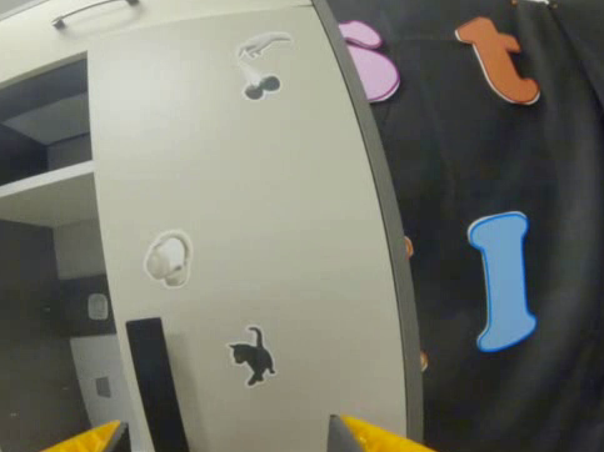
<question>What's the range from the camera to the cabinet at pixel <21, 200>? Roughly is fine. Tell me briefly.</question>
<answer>The cabinet at pixel <21, 200> sits 45 cm from the camera.</answer>
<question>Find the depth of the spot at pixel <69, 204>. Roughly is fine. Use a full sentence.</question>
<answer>The spot at pixel <69, 204> is at a depth of 53 cm.</answer>
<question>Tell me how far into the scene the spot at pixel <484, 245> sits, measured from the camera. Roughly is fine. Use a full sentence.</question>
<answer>As far as I can tell, the spot at pixel <484, 245> is 83 cm from the camera.</answer>
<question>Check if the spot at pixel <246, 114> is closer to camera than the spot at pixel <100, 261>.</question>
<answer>Yes.</answer>
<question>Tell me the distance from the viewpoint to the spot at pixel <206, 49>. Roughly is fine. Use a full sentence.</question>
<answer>Seen from the camera, the spot at pixel <206, 49> lies at a depth of 39 cm.</answer>
